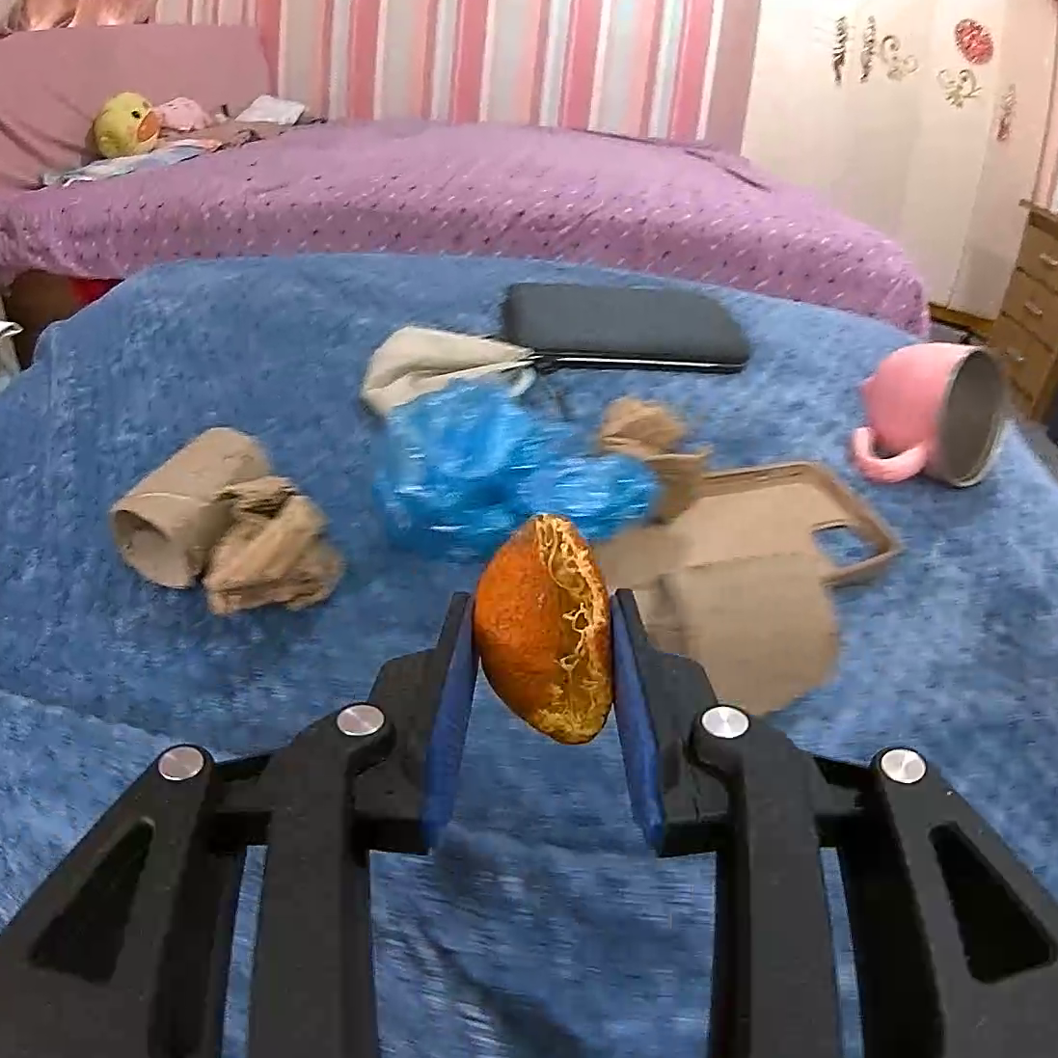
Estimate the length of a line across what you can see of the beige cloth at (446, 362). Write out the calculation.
Physical size ≈ 8.5 cm
Endpoints: (364, 376), (527, 350)
Apparent size = √((527 - 364)² + (376 - 350)²) = 165 px
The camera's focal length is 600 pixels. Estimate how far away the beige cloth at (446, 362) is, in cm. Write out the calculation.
Depth = focal length · physical size / apparent size = 600 · 8.5 / 165 = 30.9 cm
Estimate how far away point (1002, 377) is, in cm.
26.5
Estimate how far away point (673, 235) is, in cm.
91.7
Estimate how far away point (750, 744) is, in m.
0.070
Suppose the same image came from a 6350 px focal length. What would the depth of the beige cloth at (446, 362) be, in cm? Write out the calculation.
Depth = focal length · physical size / apparent size = 6350 · 8.5 / 165 = 327.1 cm
